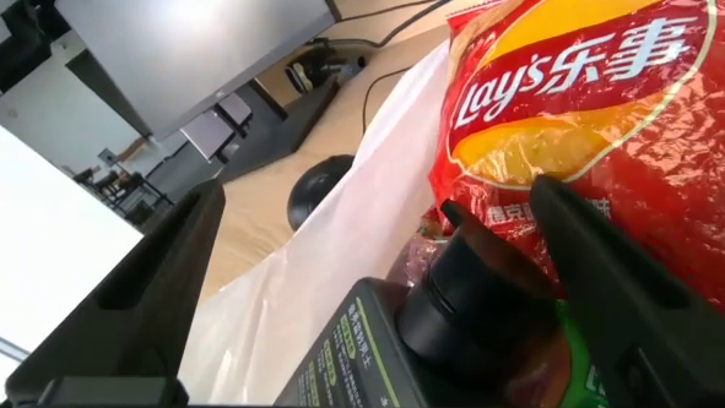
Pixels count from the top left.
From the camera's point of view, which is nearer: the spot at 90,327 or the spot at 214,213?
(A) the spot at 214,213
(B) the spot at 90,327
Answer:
(B) the spot at 90,327
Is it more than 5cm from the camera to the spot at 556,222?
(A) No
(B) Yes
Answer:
(B) Yes
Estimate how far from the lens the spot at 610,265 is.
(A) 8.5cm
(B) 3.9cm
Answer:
(A) 8.5cm
